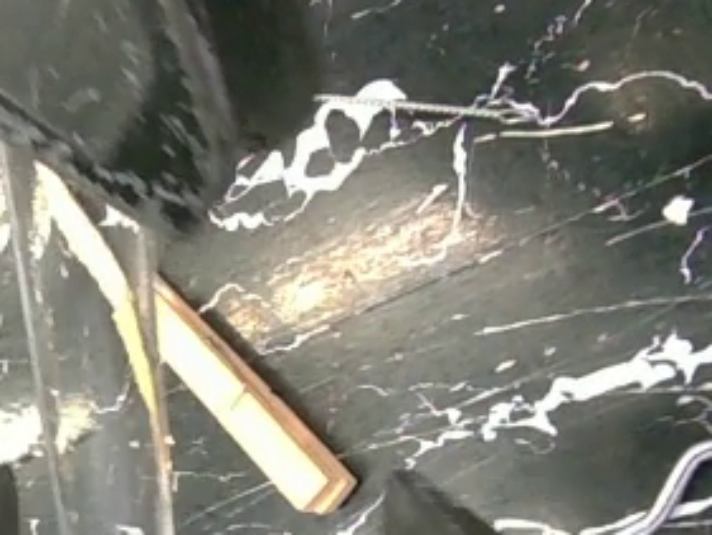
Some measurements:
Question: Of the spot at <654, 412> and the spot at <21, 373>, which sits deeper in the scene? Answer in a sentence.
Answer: Of the spot at <654, 412> and the spot at <21, 373>, the one farther from the camera is the spot at <21, 373>.

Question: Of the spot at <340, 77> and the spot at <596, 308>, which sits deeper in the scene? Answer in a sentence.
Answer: Of the spot at <340, 77> and the spot at <596, 308>, the one farther from the camera is the spot at <340, 77>.

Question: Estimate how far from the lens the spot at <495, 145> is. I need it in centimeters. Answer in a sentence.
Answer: The spot at <495, 145> is at a depth of 28.3 centimetres.

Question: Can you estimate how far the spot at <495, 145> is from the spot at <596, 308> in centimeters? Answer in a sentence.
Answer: In the real scene, the spot at <596, 308> and the spot at <495, 145> are separated by 5.3 centimetres, point to point.

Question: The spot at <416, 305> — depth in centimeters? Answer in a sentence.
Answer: In camera coordinates, the spot at <416, 305> has a depth of 28.5 centimetres.

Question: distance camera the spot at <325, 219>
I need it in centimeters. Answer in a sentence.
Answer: Measured from the camera, the spot at <325, 219> is 30.2 centimetres away.

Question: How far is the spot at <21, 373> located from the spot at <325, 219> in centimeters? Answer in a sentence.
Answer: Measured point to point, the spot at <21, 373> and the spot at <325, 219> are 13.0 centimetres apart.

